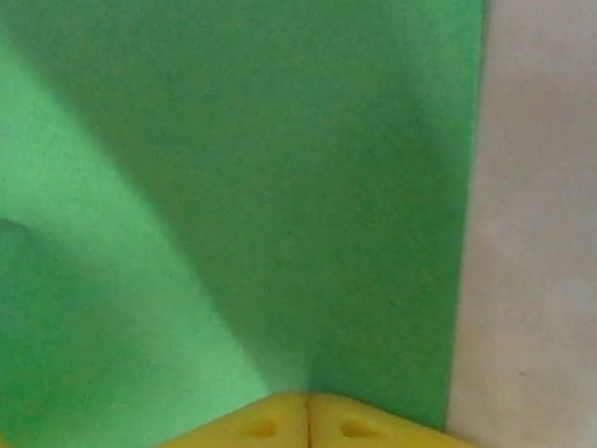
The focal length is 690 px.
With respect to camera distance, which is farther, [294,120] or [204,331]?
[204,331]

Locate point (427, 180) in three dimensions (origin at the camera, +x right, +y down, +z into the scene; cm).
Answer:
(1.4, -0.5, 7.2)

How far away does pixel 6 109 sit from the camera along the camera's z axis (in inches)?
5.02

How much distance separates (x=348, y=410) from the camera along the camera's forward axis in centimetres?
8.5

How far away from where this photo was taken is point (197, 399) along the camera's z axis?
110 mm

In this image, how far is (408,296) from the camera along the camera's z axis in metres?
0.078

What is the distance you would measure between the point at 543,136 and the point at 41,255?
0.325 ft

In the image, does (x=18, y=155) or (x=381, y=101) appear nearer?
(x=381, y=101)

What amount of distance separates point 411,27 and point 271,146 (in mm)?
24

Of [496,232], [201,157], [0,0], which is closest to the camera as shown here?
[496,232]

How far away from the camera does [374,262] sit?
7.9 centimetres

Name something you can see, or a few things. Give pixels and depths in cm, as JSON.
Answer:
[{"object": "paper", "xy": [218, 37], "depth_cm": 8.5}]

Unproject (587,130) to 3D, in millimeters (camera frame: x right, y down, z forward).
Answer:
(25, -8, 60)

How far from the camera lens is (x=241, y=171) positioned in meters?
0.089

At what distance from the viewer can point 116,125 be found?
0.343 ft

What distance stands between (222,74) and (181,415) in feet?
0.188

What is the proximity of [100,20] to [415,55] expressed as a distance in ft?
0.176

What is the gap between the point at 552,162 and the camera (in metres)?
0.063
